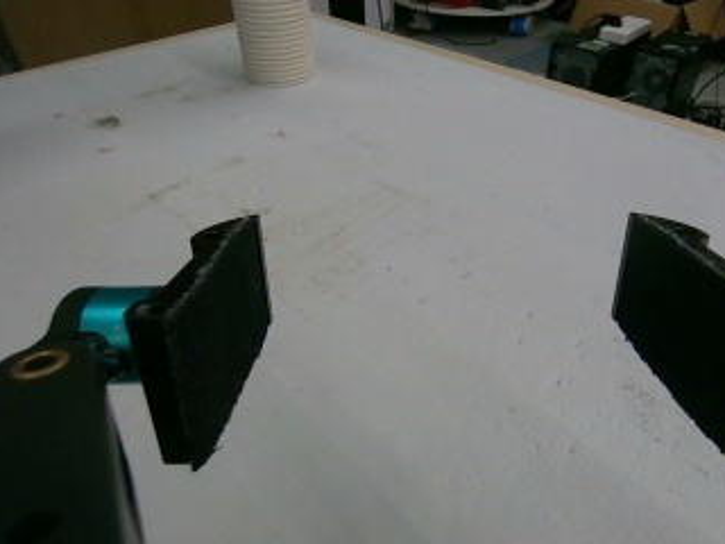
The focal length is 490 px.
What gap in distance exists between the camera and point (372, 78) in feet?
1.665

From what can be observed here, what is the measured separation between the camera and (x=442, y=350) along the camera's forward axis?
0.772 feet

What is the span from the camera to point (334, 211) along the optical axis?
32.7 cm

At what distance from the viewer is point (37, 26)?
1.583m

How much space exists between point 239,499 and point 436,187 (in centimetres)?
23.5

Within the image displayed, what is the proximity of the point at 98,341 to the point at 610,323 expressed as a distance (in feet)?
0.763

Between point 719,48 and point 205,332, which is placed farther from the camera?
point 719,48

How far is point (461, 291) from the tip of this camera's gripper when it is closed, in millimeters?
158

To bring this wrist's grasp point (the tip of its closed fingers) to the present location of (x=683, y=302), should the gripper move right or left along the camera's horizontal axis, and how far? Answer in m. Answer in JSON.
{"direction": "right", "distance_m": 0.040}

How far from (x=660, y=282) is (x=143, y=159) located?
385 millimetres

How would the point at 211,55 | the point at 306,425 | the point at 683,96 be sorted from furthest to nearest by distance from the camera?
the point at 683,96 > the point at 211,55 > the point at 306,425

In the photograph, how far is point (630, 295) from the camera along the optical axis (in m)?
0.104

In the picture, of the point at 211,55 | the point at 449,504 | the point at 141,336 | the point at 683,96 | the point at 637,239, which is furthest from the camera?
the point at 683,96

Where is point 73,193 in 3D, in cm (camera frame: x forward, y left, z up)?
(35.8, 19.9, 5.4)

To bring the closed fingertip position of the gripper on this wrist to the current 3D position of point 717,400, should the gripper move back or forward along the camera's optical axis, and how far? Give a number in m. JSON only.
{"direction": "back", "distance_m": 0.035}

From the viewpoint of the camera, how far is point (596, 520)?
173 millimetres

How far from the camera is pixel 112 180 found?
0.370 metres

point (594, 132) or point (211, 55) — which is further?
point (211, 55)

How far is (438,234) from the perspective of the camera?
0.996 ft

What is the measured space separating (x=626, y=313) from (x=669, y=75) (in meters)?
1.708

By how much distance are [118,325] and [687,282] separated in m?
0.098

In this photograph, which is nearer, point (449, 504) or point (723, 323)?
point (723, 323)

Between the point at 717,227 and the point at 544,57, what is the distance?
2.507 meters

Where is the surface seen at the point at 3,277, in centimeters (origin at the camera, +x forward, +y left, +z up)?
(29.3, 20.1, -0.3)

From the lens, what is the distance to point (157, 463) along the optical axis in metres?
0.201

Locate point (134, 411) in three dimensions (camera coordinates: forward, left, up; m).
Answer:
(0.220, 0.098, -0.060)

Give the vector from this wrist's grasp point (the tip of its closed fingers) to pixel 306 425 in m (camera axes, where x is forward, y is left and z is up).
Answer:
(0.098, 0.041, -0.058)
